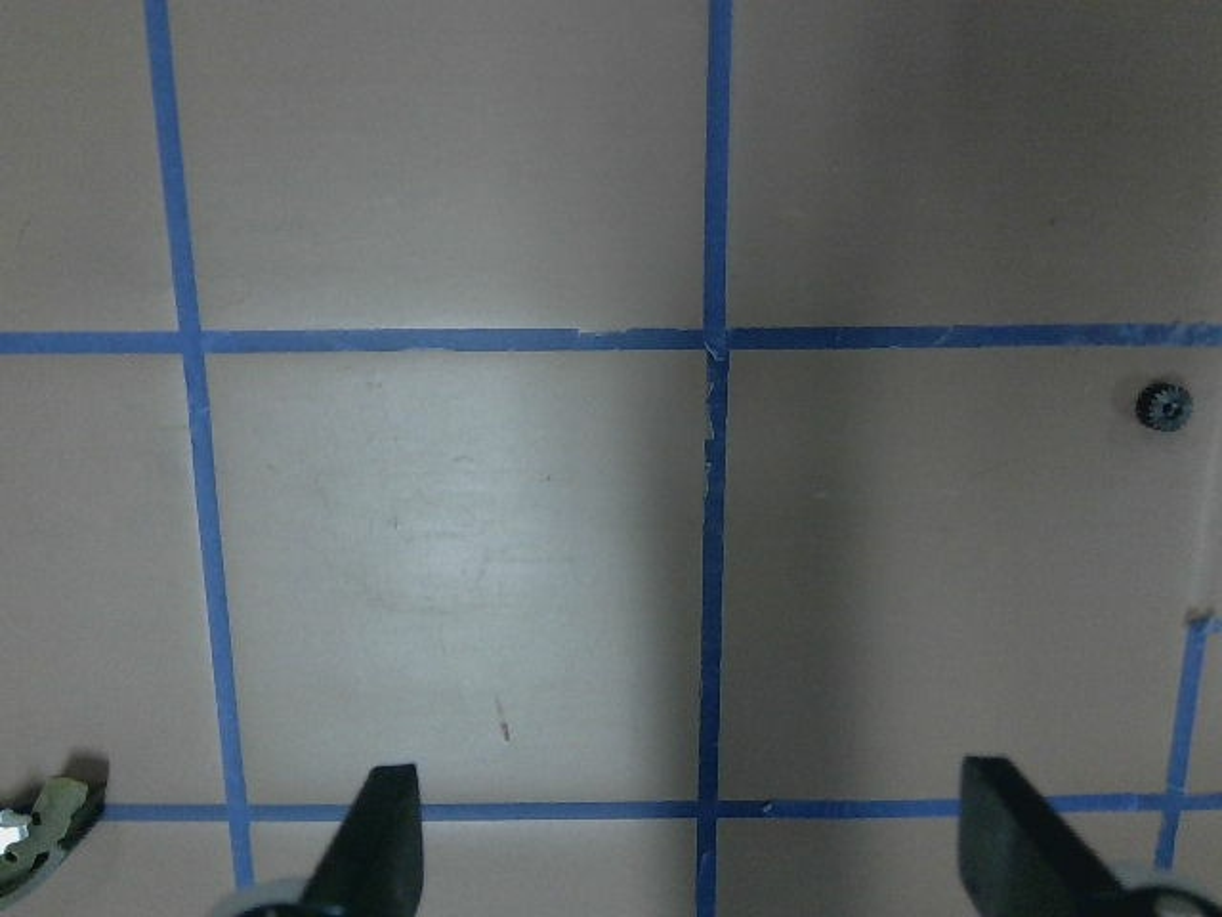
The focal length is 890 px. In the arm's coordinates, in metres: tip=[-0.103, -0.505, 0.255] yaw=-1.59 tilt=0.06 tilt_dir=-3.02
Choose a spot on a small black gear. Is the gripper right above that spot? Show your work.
Small black gear: at (1165, 402)
Spot straight below the gripper: (640, 485)
Offset right in the image ≈ 0.240 m
Offset up in the image ≈ 0.037 m
Image right, in the arm's axes = (cos(yaw), sin(yaw)) = (cos(-1.59), sin(-1.59)) = (-0.019, -1.000)
Image up, in the arm's axes = (-sin(yaw), cos(yaw)) = (1.000, -0.019)
Move = offset right · image right + offset up · image up = 0.240 · (-0.019, -1.000) + 0.037 · (1.000, -0.019) = (0.032, -0.241) m
Goal = tip + move = (-0.103, -0.505) + (0.032, -0.241) = (-0.071, -0.746) m
Length of the move = √(0.032² + (-0.241)²) = 0.243 m
Lined up (within 0.02 m)? 0.243 ≥ 0.02, so no
